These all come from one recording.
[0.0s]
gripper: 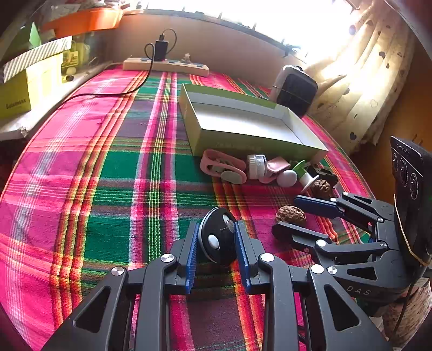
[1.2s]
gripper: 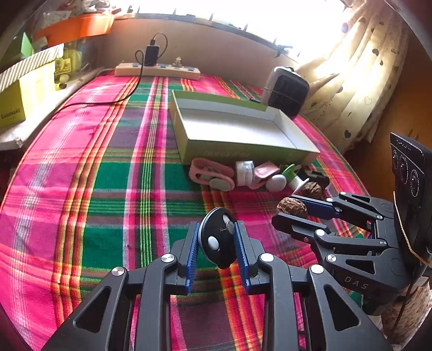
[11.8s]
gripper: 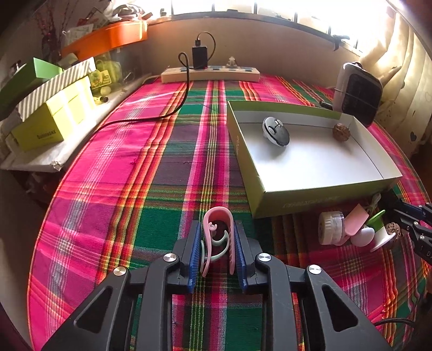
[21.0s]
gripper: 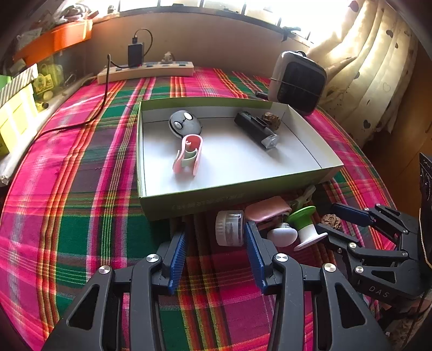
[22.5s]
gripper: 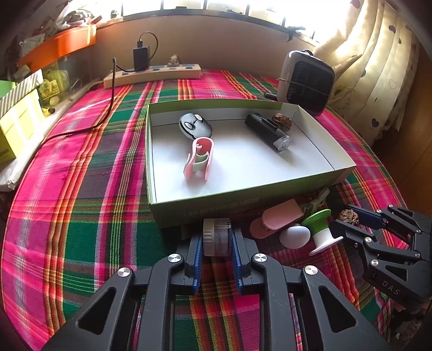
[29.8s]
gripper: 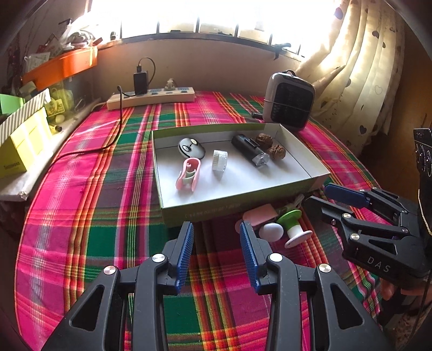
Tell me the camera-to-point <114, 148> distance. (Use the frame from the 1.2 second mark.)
Point <114, 148> sits 17.0 centimetres from the camera.
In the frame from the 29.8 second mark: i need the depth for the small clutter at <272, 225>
The estimated depth of the small clutter at <272, 225> from the camera is 15.6 centimetres.
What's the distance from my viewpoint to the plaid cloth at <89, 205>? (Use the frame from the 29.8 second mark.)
The distance from the camera to the plaid cloth at <89, 205> is 16.6 centimetres.
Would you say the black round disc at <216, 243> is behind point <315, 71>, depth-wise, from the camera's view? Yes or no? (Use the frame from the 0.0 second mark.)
No.
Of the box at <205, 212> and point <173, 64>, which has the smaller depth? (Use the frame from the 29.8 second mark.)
Looking at the box at <205, 212> and point <173, 64>, what sits nearer the lens is the box at <205, 212>.
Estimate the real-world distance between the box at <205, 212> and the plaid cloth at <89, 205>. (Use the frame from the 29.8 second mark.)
Measured point to point, the box at <205, 212> and the plaid cloth at <89, 205> are 15.1 centimetres apart.
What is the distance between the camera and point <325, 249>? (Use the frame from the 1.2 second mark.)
Along the camera's viewing axis, point <325, 249> is 9.5 centimetres out.
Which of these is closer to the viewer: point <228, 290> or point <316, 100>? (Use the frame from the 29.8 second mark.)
In the comparison between point <228, 290> and point <316, 100>, the closer to the camera is point <228, 290>.
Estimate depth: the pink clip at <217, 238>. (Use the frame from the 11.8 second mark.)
The pink clip at <217, 238> appears at a camera distance of 11.8 centimetres.
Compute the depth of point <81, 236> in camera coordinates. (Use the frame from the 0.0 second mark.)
The distance from the camera to point <81, 236> is 9.2 centimetres.
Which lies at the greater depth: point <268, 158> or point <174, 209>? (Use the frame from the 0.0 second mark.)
Measured from the camera, the farther of point <268, 158> and point <174, 209> is point <268, 158>.
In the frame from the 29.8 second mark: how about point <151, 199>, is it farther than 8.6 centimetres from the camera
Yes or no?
Yes.
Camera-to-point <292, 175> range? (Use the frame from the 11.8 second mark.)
The camera sees point <292, 175> at a depth of 16.0 centimetres.
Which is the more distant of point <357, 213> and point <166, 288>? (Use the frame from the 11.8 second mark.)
Comparing point <166, 288> and point <357, 213>, the more distant object is point <357, 213>.
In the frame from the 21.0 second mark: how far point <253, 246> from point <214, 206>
The vector from point <253, 246> to point <214, 206> has a length of 5.2 centimetres.
